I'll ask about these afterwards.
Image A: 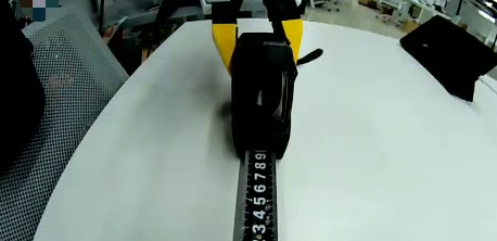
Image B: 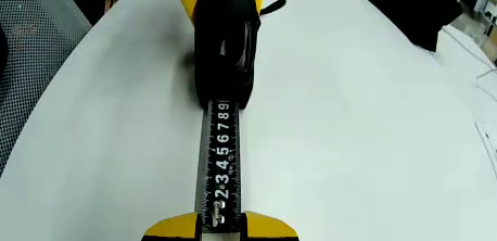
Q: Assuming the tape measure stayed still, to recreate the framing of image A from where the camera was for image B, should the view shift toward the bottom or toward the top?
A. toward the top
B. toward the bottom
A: A
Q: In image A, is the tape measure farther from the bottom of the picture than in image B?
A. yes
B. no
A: B
